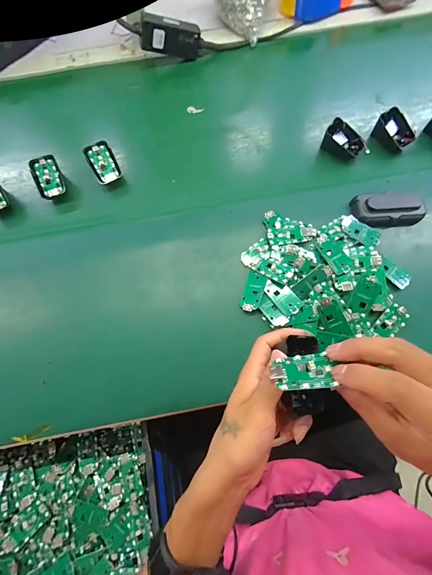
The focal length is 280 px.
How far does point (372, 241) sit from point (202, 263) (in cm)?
26.7

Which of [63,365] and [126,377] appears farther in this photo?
[126,377]

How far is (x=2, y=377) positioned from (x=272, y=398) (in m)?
0.372

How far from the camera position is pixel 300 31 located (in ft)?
2.080

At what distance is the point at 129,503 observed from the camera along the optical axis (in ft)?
1.370

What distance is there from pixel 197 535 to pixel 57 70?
2.744 ft

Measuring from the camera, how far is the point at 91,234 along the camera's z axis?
1.657 ft

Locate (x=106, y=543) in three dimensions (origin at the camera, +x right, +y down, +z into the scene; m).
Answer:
(-0.157, 0.369, 0.404)

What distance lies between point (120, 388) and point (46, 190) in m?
0.349

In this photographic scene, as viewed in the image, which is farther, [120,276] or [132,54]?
[132,54]

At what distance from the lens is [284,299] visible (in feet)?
1.311

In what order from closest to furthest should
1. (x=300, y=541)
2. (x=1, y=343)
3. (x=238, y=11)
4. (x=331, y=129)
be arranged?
(x=300, y=541) < (x=1, y=343) < (x=331, y=129) < (x=238, y=11)

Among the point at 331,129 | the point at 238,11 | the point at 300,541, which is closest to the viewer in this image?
the point at 300,541

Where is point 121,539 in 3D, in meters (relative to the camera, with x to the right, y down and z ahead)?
(-0.137, 0.365, 0.405)

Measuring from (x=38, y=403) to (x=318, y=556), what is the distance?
1.215ft

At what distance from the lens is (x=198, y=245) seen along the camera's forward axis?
433mm

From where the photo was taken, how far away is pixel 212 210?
52.9cm

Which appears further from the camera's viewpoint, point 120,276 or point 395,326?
point 120,276

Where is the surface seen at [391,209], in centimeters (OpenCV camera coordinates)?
(27.3, -12.2, 43.5)

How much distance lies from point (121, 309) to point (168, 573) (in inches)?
13.84

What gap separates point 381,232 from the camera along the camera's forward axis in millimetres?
469

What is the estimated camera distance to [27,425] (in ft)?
1.210

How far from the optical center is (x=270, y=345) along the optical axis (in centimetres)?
27.4
